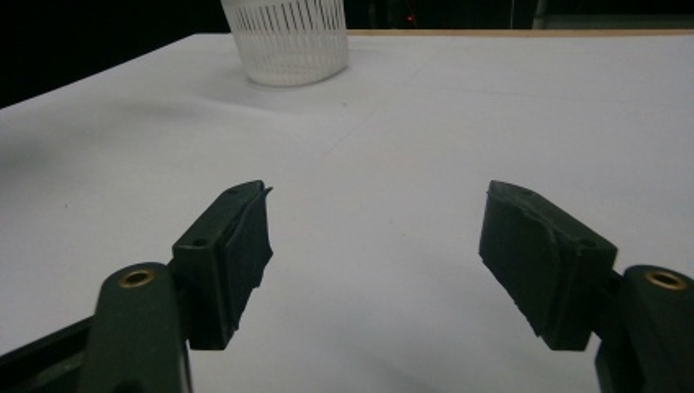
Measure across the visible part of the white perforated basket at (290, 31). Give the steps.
True span ≈ 11.6 cm
Edge pixels: (236, 42), (346, 42)
Span in pixels = 346 - 236 = 110 px
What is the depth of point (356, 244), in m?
0.185
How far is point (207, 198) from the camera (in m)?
0.238
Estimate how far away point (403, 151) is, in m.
0.246
